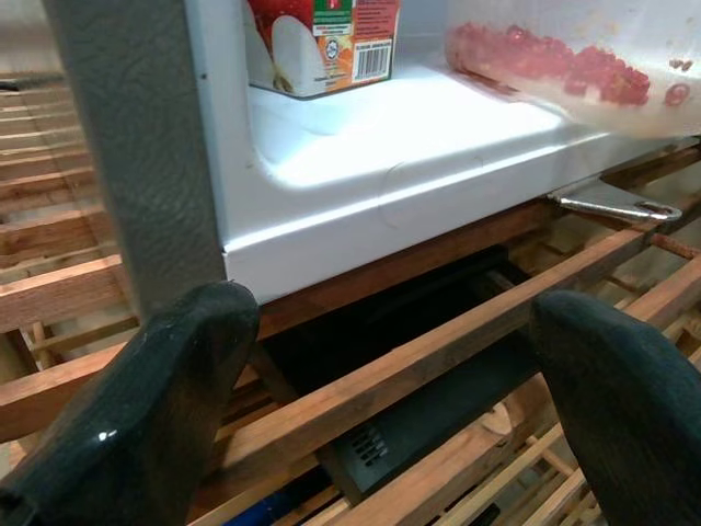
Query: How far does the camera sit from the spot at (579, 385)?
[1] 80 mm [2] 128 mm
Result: [1] 80 mm
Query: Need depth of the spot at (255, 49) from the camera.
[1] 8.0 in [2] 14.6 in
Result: [1] 8.0 in
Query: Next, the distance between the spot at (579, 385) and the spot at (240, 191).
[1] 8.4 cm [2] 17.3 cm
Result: [1] 8.4 cm
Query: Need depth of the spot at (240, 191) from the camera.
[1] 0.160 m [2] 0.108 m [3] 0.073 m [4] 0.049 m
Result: [2] 0.108 m
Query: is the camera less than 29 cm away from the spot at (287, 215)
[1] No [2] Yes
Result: [2] Yes
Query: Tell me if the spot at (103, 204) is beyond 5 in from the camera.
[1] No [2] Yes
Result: [1] No
